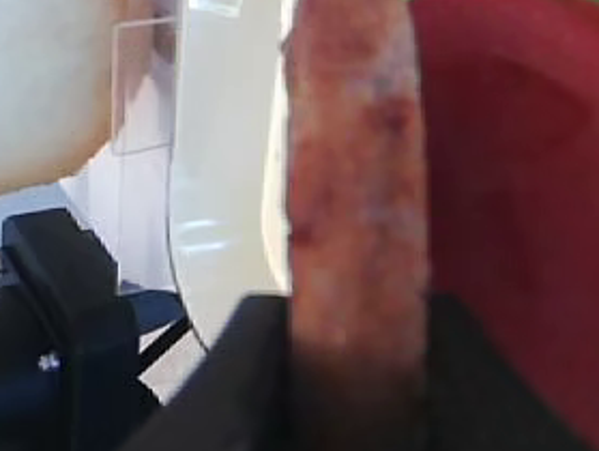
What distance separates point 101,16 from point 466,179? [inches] 6.8in
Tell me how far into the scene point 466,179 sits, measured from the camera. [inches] 6.4in
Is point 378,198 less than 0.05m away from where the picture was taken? no
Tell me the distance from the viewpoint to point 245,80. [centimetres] 26.9cm
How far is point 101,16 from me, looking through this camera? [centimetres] 30.3cm
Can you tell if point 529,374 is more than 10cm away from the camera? yes
